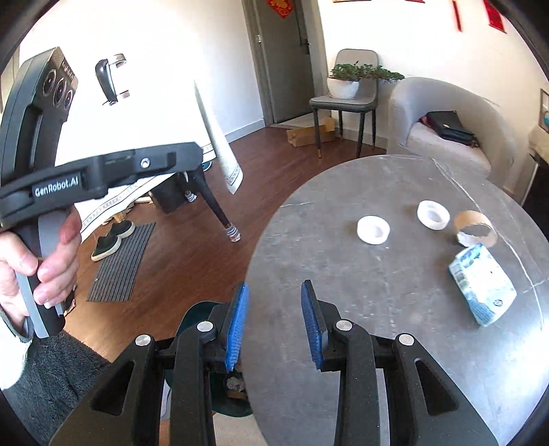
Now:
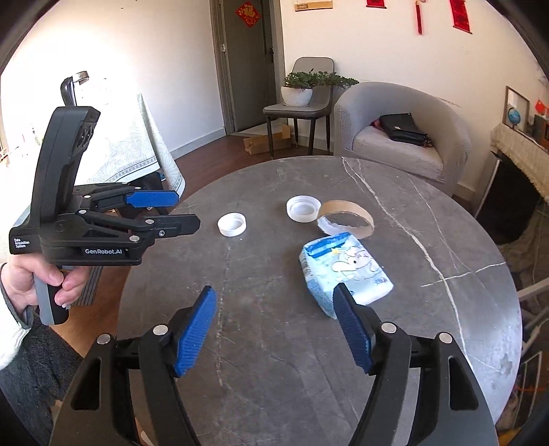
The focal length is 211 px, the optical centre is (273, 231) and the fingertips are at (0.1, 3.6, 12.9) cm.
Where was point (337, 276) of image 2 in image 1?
[484, 287]
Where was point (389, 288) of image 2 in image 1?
[514, 296]
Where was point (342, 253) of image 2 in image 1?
[482, 264]
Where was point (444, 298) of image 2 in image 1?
[534, 303]
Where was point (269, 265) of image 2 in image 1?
[425, 277]
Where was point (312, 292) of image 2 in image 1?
[470, 303]
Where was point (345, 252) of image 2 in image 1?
[483, 263]
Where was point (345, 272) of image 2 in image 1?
[488, 283]
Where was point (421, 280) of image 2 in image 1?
[522, 287]
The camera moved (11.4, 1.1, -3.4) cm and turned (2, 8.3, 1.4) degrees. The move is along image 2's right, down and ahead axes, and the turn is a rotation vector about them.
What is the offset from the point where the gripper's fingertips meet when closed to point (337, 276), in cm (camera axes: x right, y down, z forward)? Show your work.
Match in image 1: (484, 287)
Lens distortion: too large to triangulate
Depth: about 16.5 cm
Right of the camera: about 5.2 cm
Down from the camera: about 3.7 cm
From the fingertips = (right, down, depth) - fingertips = (5.2, 3.7, 16.5) - (0.1, 3.6, 12.9) = (5.1, 0.1, 3.6) cm
Would the fingertips close on that exact spot? no
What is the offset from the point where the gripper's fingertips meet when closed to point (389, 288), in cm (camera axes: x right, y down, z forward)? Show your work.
Match in image 1: (514, 296)
Lens distortion: too large to triangulate
Depth: about 14.5 cm
Right of the camera: about 9.2 cm
Down from the camera: about 4.6 cm
From the fingertips = (right, down, depth) - fingertips = (9.2, 4.6, 14.5) - (0.1, 3.6, 12.9) = (9.1, 1.0, 1.6) cm
Would the fingertips close on that exact spot? no
